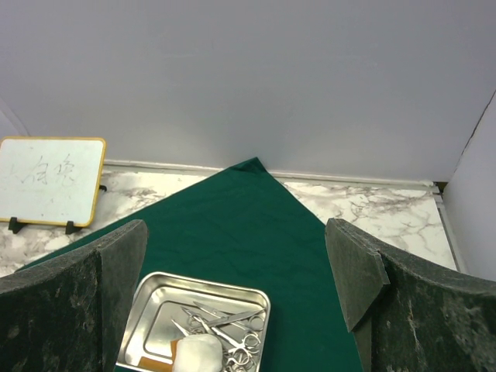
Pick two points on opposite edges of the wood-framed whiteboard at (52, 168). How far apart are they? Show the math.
Physical size ≈ 21.6 cm
Edge pixels: (52, 224), (53, 137)
Size in pixels = √((53 - 52)² + (224 - 137)²) = 87 px
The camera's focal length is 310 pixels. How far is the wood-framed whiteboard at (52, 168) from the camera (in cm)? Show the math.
Distance from the camera = focal length · physical size / size in pixels = 310 · 21.6 / 87 = 77.0 cm
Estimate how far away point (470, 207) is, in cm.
62.2
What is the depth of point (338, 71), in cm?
59.2
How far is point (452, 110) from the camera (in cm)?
60.6
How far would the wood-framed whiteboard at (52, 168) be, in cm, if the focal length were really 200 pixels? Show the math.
Distance from the camera = focal length · physical size / size in pixels = 200 · 21.6 / 87 = 49.7 cm
